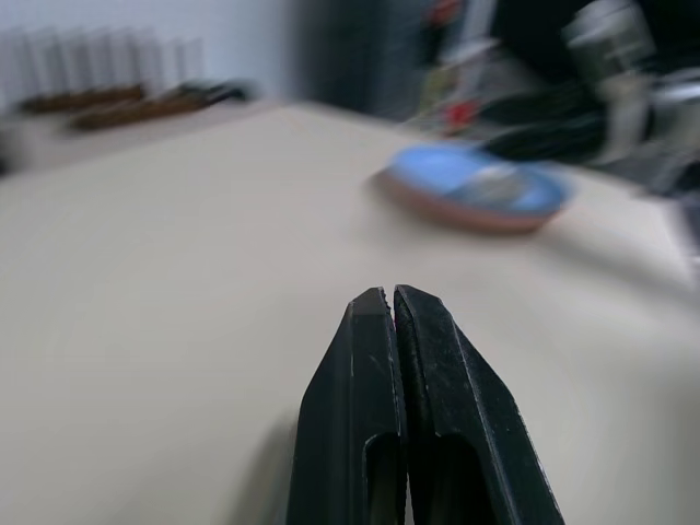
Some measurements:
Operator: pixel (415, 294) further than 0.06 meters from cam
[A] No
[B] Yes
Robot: [B] Yes
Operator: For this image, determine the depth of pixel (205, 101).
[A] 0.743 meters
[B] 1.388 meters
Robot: [A] 0.743 meters
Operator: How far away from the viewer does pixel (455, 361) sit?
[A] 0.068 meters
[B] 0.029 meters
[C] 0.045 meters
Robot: [A] 0.068 meters
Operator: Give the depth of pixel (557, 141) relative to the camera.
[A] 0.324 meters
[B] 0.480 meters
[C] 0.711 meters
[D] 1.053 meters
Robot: [A] 0.324 meters
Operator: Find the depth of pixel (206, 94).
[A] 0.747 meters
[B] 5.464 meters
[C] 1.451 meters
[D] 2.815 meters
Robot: [A] 0.747 meters
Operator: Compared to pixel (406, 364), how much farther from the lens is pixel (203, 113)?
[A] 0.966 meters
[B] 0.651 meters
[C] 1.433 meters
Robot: [B] 0.651 meters
